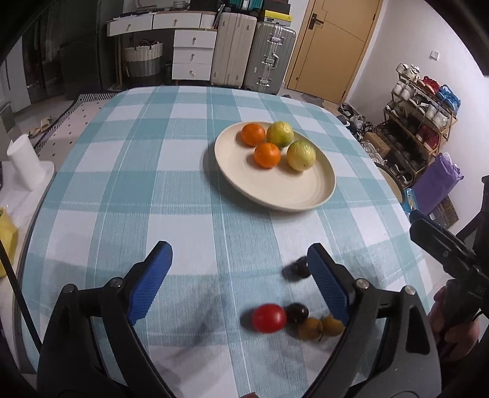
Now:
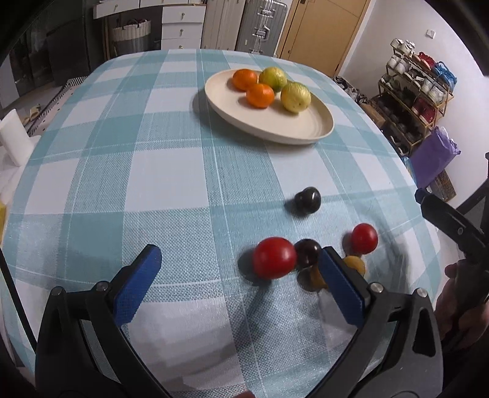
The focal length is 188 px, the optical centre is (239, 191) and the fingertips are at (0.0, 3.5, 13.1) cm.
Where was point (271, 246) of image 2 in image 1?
[266, 311]
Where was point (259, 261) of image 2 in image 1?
[256, 321]
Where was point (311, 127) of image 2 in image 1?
[314, 187]
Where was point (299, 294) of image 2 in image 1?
[288, 344]
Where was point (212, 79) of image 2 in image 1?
[222, 135]
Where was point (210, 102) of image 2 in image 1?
[219, 165]
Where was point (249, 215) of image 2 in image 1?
[251, 281]
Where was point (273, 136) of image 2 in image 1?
[276, 206]
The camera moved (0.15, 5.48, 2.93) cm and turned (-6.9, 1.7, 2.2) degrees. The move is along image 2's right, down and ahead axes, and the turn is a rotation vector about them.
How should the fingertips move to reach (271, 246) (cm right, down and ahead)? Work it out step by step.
Same point in image 1: (266, 311)
Lens distortion: too large to triangulate
Depth ≈ 13.7 cm
Right of the camera ≈ 2.4 cm
Down from the camera ≈ 4.2 cm
From the fingertips = (right, down, depth) - fingertips = (2.4, 4.2, 13.7) - (0.0, 3.5, 13.1) = (2.4, 0.7, 0.6) cm
Would the fingertips close on that exact spot? maybe
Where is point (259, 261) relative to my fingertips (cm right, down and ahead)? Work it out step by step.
Same point in image 1: (256, 321)
Lens distortion: too large to triangulate
Depth ≈ 13.6 cm
Right of the camera ≈ 1.5 cm
Down from the camera ≈ 5.3 cm
From the fingertips = (right, down, depth) - fingertips = (1.5, 5.3, 13.6) - (0.0, 3.5, 13.1) = (1.5, 1.8, 0.5) cm
Would the fingertips close on that exact spot? no
